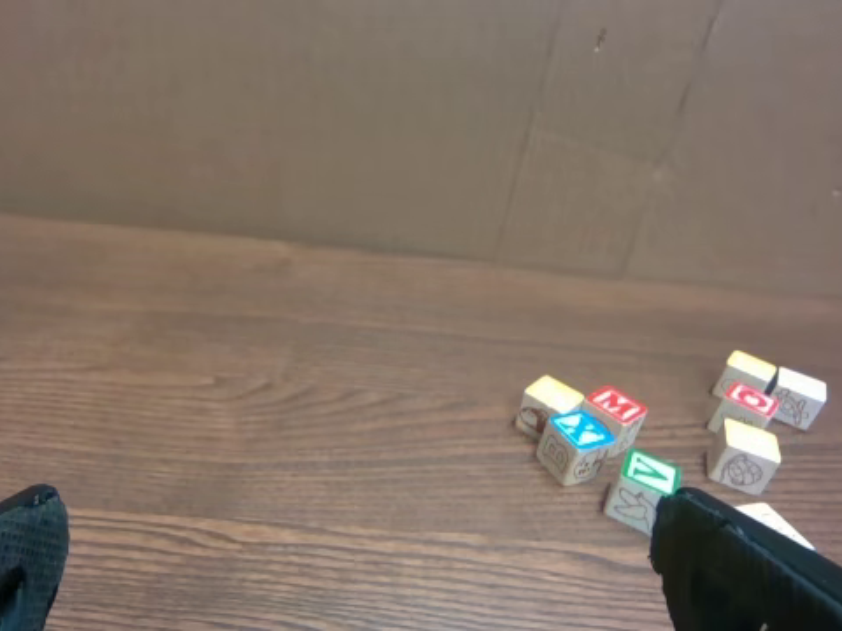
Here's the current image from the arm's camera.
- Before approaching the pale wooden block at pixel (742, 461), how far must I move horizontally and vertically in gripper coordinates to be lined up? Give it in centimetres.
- right by 23.8 centimetres / down by 16.1 centimetres
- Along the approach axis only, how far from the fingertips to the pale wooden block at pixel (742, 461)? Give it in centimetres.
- 20.3 centimetres
